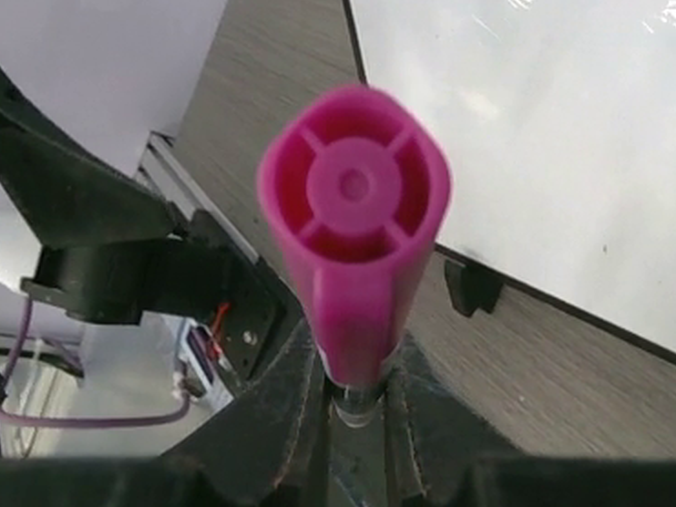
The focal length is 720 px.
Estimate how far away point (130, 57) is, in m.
0.779
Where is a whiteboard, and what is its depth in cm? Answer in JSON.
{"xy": [664, 31], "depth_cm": 21.0}
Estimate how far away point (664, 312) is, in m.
0.259
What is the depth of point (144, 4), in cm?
75.9
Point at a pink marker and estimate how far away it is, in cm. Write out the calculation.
Position in the image: (352, 179)
Edge pixels: (286, 266), (446, 202)
Span in pixels = √((446 − 286)² + (266 − 202)²) = 172 px
Actual span ≈ 1.7 cm
Distance from the camera = focal length × actual span ÷ span in pixels = 720 × 1.7 ÷ 172 = 7.1 cm
